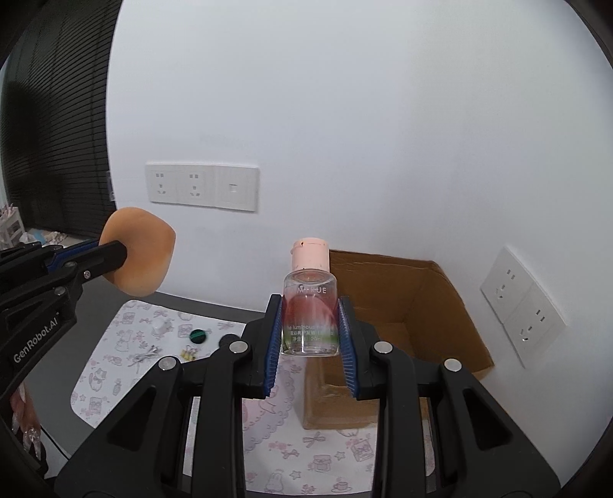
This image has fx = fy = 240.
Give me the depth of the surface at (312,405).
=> 27.6 centimeters
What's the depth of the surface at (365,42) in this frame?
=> 26.6 centimeters
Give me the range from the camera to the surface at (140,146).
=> 36.2 centimeters
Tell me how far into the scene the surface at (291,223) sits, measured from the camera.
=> 44.7 centimeters
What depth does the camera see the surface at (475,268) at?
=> 33.7 centimeters
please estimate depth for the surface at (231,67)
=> 29.5 centimeters
